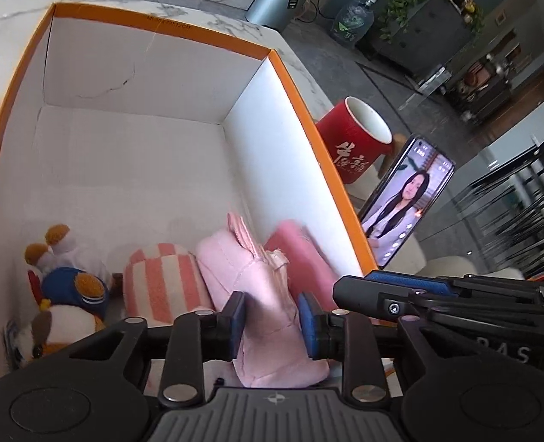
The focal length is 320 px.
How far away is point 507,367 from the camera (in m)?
0.057

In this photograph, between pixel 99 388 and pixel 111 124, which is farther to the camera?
pixel 111 124

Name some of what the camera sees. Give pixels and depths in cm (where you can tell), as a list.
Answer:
- red ceramic mug (354, 142)
- soft pink fabric pouch (258, 293)
- pink-and-white striped plush (159, 280)
- orange-rimmed white cardboard box (133, 160): 27.6 cm

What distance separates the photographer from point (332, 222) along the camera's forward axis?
23.4 cm

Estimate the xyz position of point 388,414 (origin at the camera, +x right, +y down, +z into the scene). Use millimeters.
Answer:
(23, 38, 53)

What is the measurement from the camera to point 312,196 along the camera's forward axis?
0.824 feet

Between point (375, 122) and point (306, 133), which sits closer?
point (306, 133)

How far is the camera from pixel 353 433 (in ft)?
0.159

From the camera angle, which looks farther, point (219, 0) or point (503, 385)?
point (219, 0)

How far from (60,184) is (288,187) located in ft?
0.634

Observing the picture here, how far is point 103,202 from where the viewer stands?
0.243m

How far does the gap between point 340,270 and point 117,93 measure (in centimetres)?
25.5

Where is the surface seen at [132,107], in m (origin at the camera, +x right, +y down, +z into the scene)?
(-0.139, -0.112, 0.290)

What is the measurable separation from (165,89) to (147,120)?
0.121 feet

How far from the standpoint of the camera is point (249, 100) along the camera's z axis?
0.315 m

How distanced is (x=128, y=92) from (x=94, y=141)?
57 mm

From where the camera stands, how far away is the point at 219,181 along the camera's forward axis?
31.4 centimetres

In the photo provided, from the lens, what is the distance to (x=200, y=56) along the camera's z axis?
0.893 feet
